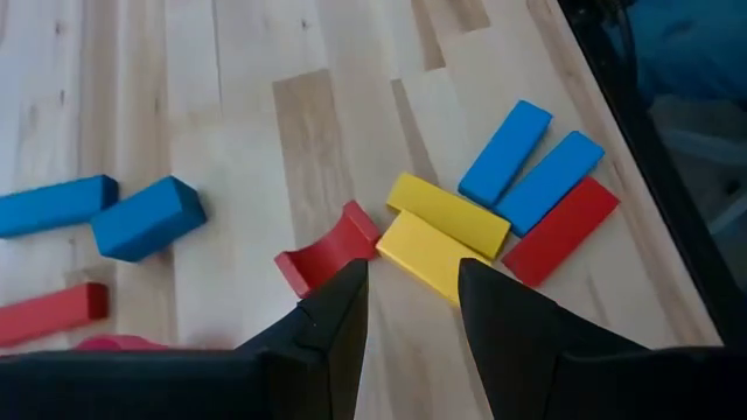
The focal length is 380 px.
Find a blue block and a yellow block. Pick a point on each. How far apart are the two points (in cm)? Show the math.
Blue block: at (498, 162), depth ≈ 24.0 cm
Yellow block: at (449, 214), depth ≈ 23.3 cm
Offset across the image ≈ 4.6 cm
Depth offset = 24.0 − 23.3 = 0.7 cm
Distance = √(offset across the image² + depth offset²) = √(4.6² + 0.7²) = 4.7 cm
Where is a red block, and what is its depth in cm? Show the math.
Location: (581, 210)
Edges: (545, 215), (576, 247)
Size in the image = √((576 − 545)² + (247 − 215)²) = 45 px
Actual size ≈ 2.5 cm
Distance from the camera = focal length × actual size ÷ size in the image = 380 × 2.5 ÷ 45 = 21.1 cm
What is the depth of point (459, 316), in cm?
22.9
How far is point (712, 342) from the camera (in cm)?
20.8
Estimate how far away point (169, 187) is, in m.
0.24
